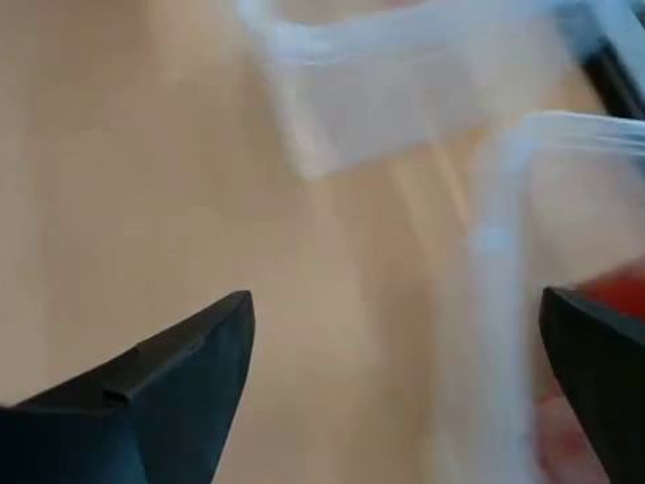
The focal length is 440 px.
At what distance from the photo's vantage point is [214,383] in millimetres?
84

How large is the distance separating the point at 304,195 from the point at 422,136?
0.341ft

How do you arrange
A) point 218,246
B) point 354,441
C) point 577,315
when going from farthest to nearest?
point 218,246
point 354,441
point 577,315

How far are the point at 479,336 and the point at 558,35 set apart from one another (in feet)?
0.94

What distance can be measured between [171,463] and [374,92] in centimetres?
32.0

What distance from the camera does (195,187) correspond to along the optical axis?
31.0 centimetres

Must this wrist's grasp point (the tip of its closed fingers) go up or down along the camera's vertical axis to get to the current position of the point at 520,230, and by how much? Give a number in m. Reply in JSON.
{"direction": "up", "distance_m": 0.027}

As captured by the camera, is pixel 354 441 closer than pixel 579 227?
Yes

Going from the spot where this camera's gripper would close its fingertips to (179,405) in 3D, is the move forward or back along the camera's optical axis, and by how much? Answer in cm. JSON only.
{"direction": "back", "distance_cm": 3.6}

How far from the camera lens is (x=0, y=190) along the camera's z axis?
0.997ft

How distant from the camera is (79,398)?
6.0 cm

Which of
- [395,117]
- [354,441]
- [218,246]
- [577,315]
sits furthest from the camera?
[395,117]

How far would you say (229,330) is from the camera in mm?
89

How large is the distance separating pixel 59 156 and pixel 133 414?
1.012 feet

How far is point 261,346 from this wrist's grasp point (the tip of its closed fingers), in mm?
183

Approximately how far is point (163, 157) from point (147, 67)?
80mm

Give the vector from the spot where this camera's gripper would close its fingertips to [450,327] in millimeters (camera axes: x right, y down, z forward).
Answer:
(66, 38, 175)

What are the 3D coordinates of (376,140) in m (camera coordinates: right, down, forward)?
(0.042, -0.077, 0.328)

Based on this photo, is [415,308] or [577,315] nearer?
[577,315]

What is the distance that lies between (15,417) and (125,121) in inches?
12.64

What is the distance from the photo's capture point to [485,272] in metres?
0.30

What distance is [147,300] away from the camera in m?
0.28

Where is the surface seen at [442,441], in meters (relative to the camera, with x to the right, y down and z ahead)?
(0.073, 0.121, 0.259)

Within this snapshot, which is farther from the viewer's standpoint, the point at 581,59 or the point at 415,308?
the point at 581,59

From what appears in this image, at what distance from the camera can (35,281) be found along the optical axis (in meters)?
0.28

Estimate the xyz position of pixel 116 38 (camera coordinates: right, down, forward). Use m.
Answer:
(-0.159, -0.158, 0.350)

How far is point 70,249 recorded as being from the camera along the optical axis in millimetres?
292
